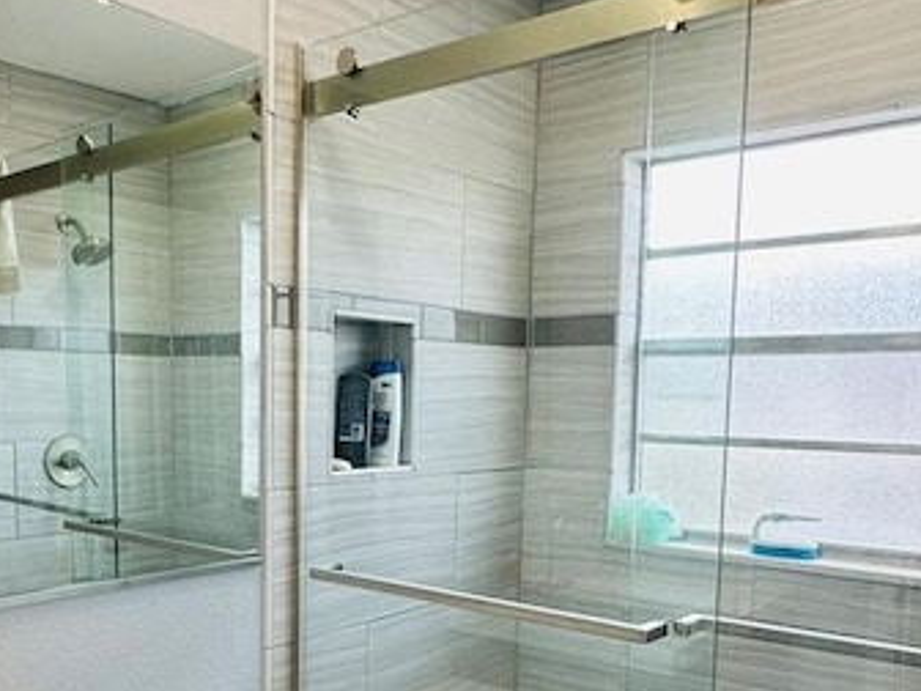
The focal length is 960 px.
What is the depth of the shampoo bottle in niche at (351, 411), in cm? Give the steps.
Endpoints: (356, 365), (352, 469)
True size ≈ 21.8 cm
Apparent size = √((356 - 352)² + (469 - 365)²) = 104 px
Depth = focal length · true size / apparent size = 960 · 21.8 / 104 = 201.2 cm
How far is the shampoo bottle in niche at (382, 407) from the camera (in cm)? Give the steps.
Endpoints: (388, 359), (383, 468)
True size ≈ 23.5 cm
Apparent size = √((388 - 383)² + (468 - 359)²) = 109 px
Depth = focal length · true size / apparent size = 960 · 23.5 / 109 = 207.0 cm
